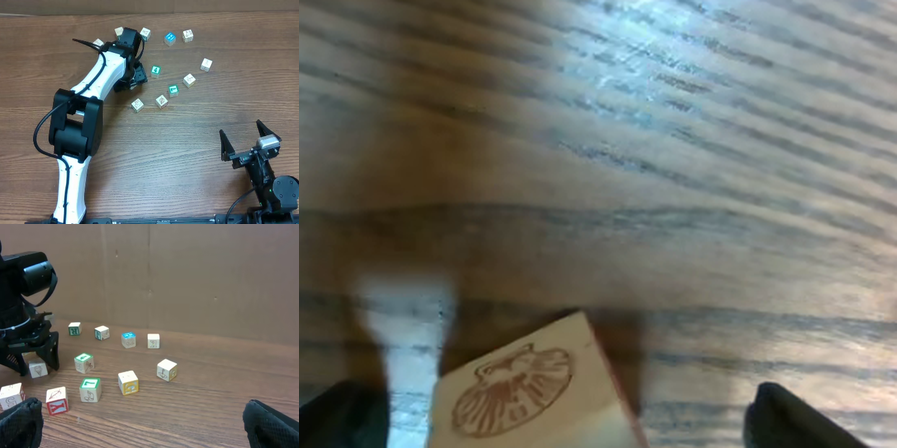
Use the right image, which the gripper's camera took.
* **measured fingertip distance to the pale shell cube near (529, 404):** 1.7 centimetres
